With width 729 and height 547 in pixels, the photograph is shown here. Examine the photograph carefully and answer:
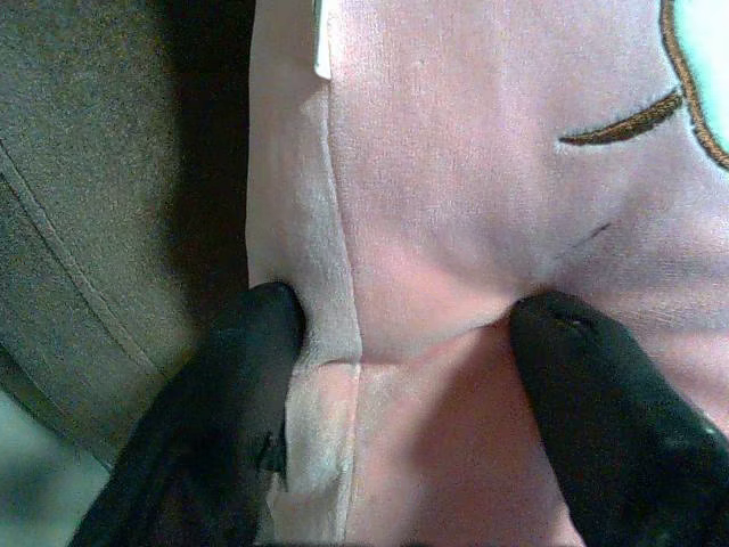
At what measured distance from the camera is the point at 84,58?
4.92 inches

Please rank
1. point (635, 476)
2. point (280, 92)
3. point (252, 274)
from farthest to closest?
point (252, 274)
point (280, 92)
point (635, 476)

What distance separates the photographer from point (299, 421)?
0.10 metres

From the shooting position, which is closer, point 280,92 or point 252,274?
point 280,92

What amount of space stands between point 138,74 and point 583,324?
13.0cm

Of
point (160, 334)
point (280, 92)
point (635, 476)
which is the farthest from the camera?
point (160, 334)

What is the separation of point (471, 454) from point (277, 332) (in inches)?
1.97

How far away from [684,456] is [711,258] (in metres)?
0.04

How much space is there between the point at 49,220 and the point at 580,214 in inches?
5.36

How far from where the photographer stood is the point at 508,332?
0.10 meters

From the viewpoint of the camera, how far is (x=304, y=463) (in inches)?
3.91

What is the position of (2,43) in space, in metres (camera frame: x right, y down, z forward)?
(-0.095, -0.060, 0.120)

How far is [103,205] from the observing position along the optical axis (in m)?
0.13

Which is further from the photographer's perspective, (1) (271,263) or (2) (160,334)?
(2) (160,334)

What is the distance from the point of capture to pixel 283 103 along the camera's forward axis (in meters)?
0.08

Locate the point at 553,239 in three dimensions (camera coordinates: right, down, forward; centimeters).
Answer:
(3.5, -0.7, 8.9)

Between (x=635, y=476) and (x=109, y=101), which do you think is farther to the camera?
(x=109, y=101)

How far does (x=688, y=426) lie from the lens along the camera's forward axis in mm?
61

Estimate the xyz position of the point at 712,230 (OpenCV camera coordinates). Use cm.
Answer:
(5.9, -0.7, 7.9)

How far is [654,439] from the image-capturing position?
0.06m

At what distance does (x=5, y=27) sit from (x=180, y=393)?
0.12m

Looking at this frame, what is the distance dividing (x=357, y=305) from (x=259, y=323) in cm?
2.1

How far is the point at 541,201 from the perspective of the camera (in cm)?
8.5
